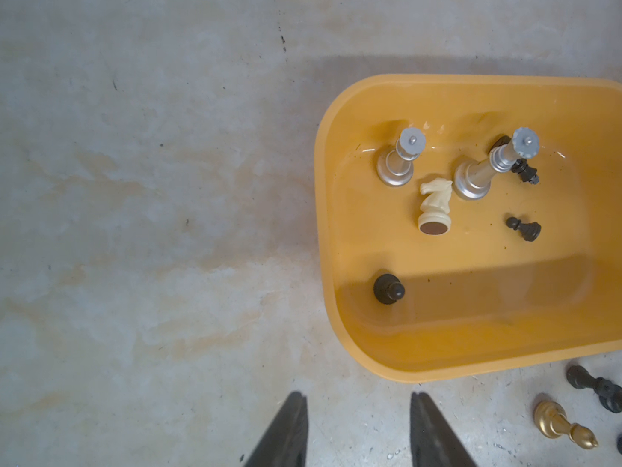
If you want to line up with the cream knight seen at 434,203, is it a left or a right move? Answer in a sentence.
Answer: From the hand's current position, the cream knight seen at 434,203 is to the right.
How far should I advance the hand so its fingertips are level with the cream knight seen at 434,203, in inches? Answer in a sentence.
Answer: Along the gripper's pointing direction, the cream knight seen at 434,203 lies ahead of the fingertips by 5.5 in.
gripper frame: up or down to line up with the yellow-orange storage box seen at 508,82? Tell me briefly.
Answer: It's up in the gripper's frame.
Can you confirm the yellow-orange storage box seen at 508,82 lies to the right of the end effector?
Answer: Yes.
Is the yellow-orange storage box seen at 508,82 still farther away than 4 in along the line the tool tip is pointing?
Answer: Yes.
